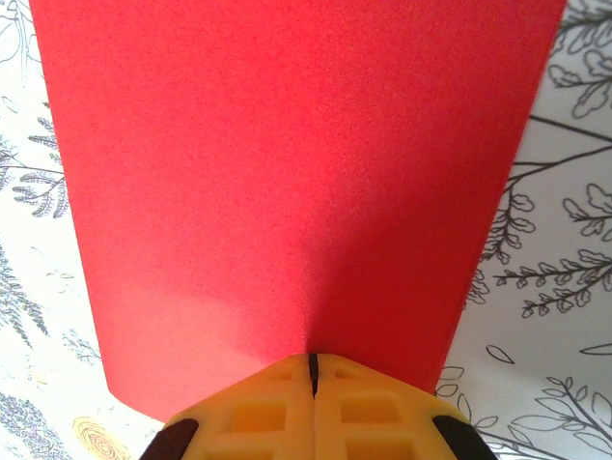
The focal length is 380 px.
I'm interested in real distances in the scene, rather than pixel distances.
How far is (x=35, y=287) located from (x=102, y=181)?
0.07 m

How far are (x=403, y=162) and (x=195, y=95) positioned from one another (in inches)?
1.66

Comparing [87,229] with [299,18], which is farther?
[87,229]

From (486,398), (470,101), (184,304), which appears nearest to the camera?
(470,101)

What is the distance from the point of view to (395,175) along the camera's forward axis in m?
0.07

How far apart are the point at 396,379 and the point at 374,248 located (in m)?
0.03

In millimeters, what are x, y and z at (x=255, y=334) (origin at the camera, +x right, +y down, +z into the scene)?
(-13, 26, 94)

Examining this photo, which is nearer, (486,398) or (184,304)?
(486,398)

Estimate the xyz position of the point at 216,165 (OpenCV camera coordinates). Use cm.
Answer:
(-1.9, -1.3, 7.8)

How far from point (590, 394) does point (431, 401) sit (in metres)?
0.03

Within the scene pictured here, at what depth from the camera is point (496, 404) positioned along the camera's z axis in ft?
0.25

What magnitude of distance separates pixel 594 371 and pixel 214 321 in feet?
0.27

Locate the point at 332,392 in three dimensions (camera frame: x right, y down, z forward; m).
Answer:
(0.005, 0.031, 0.071)

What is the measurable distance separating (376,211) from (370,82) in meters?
0.02

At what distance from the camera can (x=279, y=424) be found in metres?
0.07

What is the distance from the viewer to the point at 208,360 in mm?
106

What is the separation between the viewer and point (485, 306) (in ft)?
0.23

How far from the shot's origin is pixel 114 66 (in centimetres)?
7.8

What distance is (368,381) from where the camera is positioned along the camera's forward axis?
75 millimetres

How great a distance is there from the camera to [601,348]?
6.4cm

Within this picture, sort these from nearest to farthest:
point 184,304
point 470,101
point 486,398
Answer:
point 470,101 → point 486,398 → point 184,304

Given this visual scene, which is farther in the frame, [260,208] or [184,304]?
[184,304]

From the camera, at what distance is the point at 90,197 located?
0.10 meters
